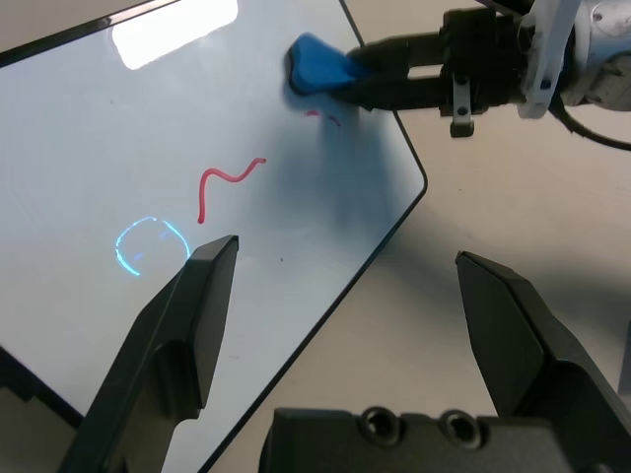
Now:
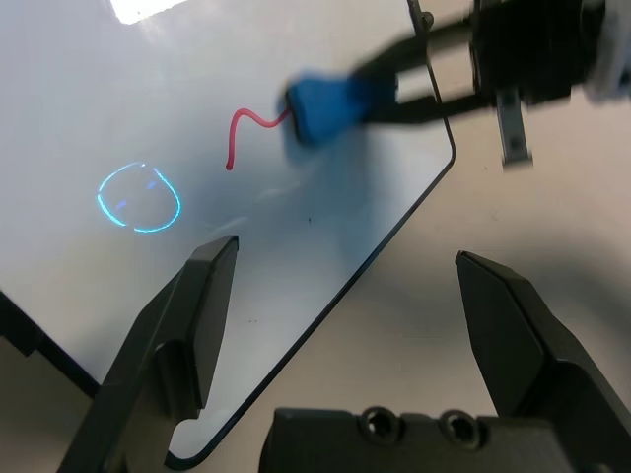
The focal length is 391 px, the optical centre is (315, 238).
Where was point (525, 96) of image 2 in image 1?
moved
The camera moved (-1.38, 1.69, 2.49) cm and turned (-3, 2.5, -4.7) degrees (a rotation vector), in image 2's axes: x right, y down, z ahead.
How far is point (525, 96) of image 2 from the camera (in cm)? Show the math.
In image 1: it moved, so can't triangulate
Depth by eye ≈ 18.7 cm
